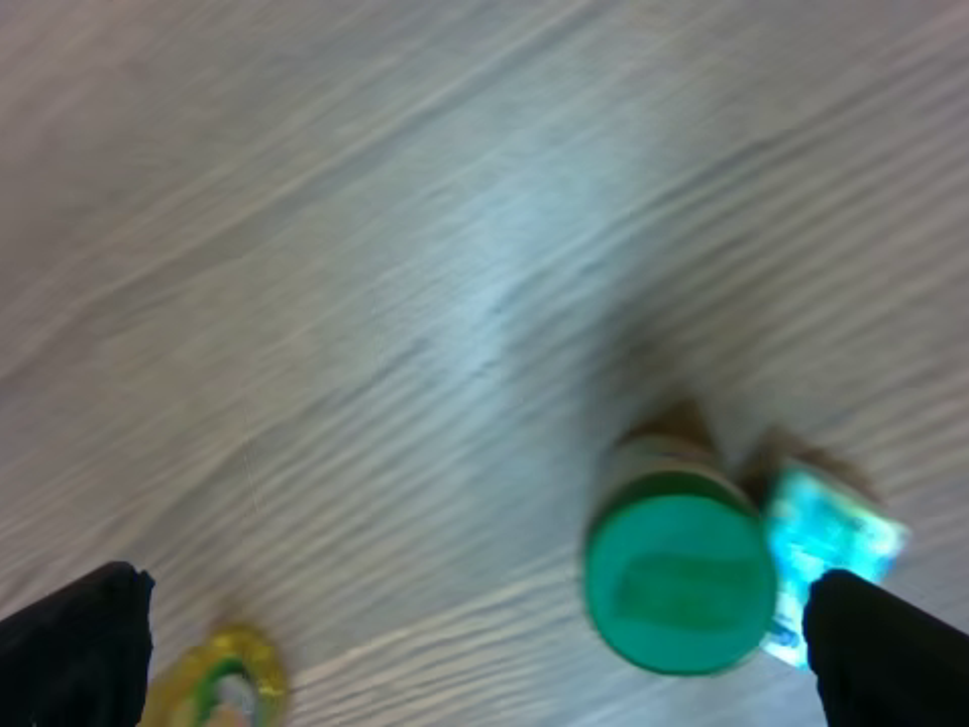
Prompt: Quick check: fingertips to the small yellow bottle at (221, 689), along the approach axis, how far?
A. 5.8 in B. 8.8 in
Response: A.

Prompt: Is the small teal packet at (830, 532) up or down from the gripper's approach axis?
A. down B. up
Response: A.

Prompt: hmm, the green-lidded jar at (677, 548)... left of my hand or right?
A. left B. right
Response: B.

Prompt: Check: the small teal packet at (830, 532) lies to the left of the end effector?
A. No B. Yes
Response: A.

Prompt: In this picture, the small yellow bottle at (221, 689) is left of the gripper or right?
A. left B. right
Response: A.

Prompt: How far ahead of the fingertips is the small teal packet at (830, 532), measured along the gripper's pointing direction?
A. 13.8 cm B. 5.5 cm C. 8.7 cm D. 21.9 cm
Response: A.

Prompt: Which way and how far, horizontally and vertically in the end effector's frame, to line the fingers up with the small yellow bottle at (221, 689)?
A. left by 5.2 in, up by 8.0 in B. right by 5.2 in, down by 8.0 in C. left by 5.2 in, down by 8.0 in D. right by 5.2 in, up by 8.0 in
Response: C.

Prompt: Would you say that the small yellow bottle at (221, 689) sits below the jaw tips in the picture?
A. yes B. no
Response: A.

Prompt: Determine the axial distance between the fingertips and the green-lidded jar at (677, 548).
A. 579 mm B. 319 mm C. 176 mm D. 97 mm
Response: D.

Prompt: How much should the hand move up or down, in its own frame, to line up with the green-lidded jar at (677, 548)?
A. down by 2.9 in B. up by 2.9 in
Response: A.

